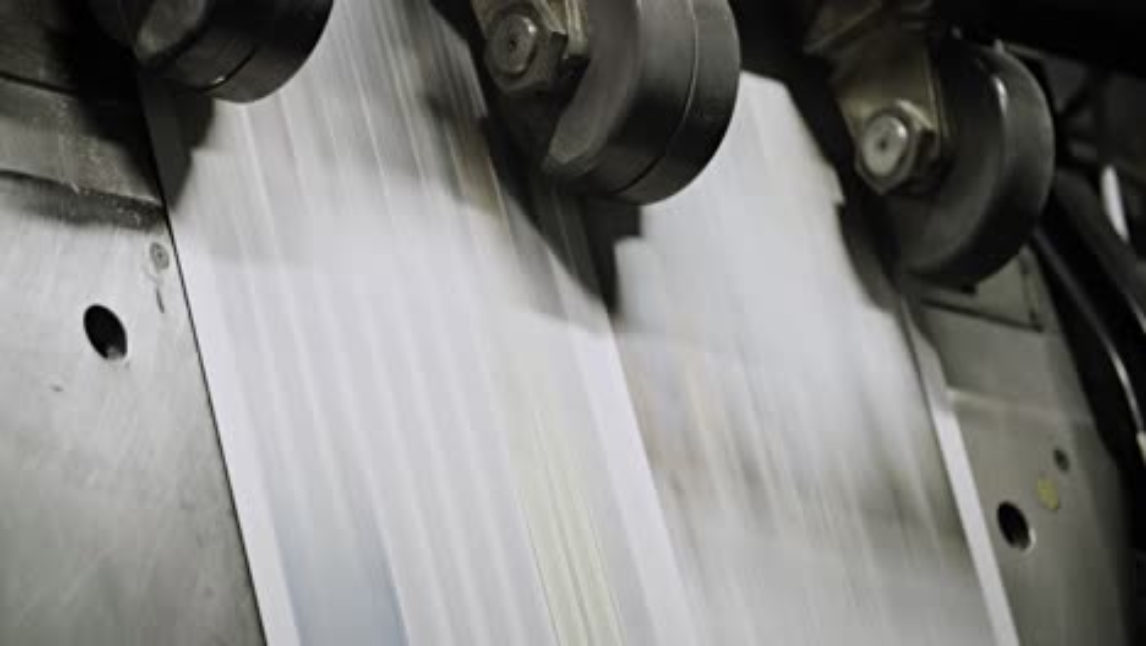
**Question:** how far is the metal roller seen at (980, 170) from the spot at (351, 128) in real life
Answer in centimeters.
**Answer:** 20.3 cm

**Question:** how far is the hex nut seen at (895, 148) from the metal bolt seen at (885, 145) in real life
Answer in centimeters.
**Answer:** 0.4 cm

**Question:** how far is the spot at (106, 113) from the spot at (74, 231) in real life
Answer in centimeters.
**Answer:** 3.5 cm

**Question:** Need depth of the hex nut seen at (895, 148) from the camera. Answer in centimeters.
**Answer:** 82.8 cm

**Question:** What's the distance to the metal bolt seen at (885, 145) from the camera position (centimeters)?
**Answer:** 83.2 cm

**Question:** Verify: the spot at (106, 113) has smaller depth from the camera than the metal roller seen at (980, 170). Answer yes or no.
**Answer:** yes

